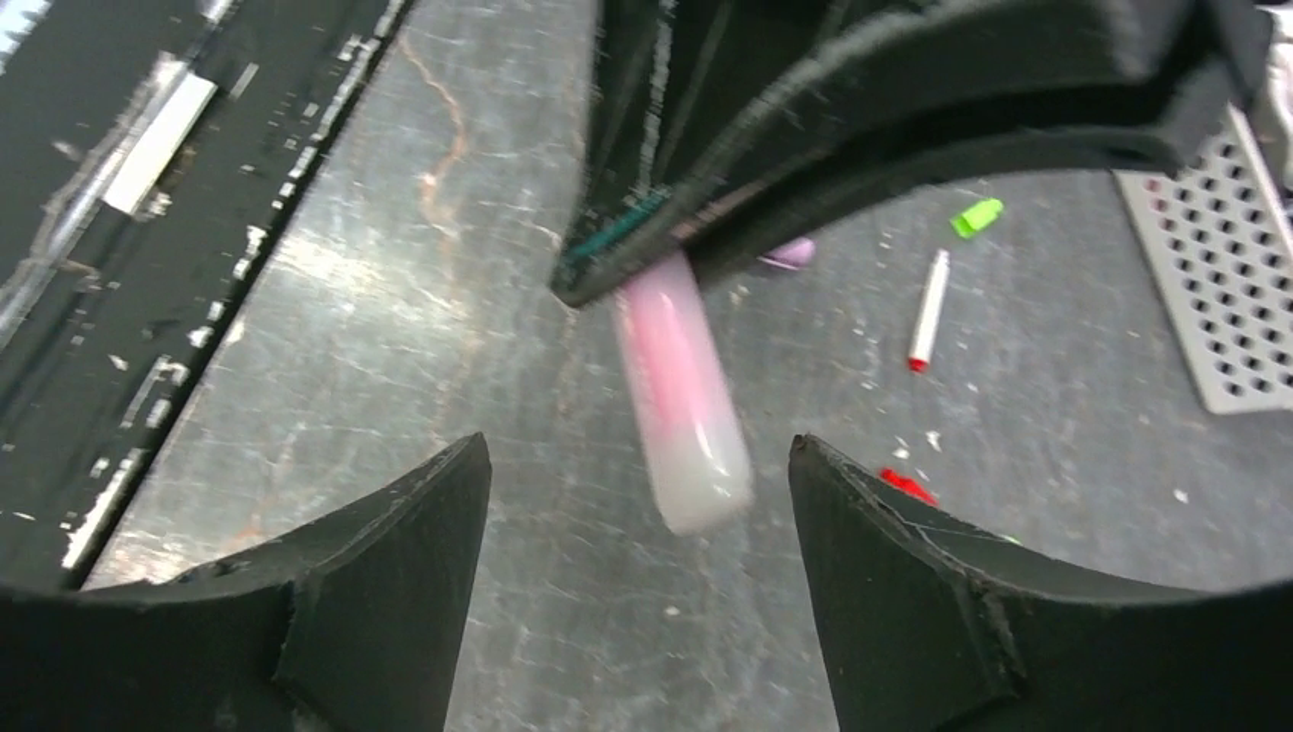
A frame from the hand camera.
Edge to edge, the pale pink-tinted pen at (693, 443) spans 2.0 cm.
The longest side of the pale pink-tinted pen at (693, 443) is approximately 5.5 cm.
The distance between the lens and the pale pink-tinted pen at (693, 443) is 13.0 cm.
